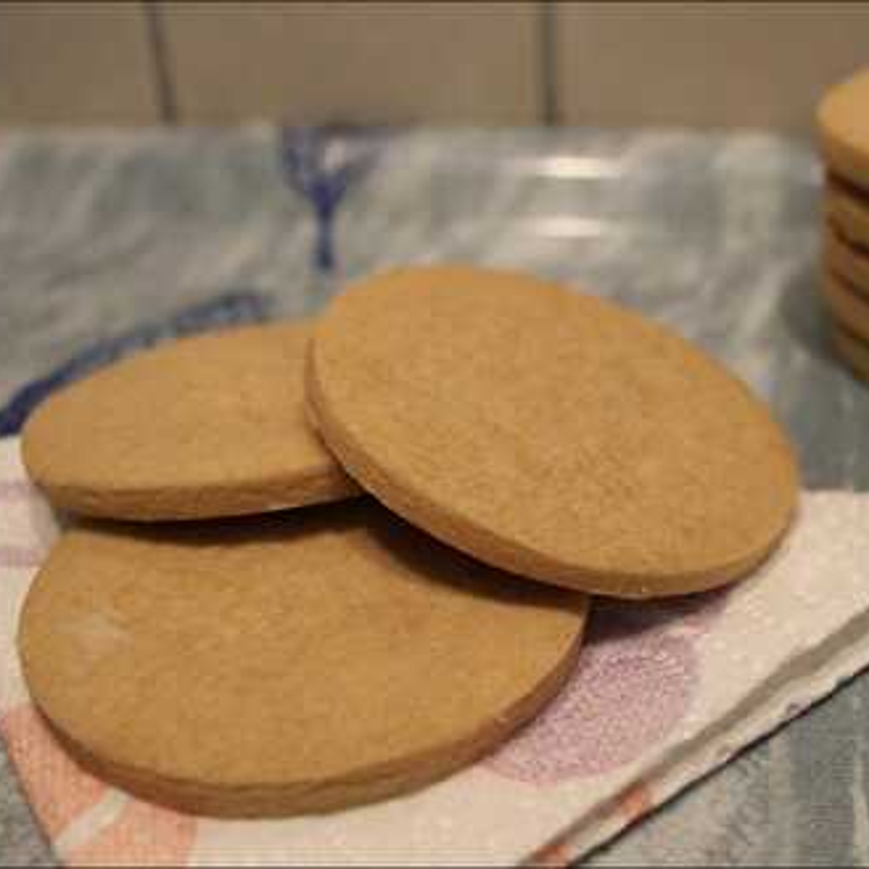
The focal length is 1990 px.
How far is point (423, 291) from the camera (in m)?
0.33
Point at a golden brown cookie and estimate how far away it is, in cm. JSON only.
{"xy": [283, 659], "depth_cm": 28.1}
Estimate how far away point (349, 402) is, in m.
0.29
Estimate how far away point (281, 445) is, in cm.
30.1
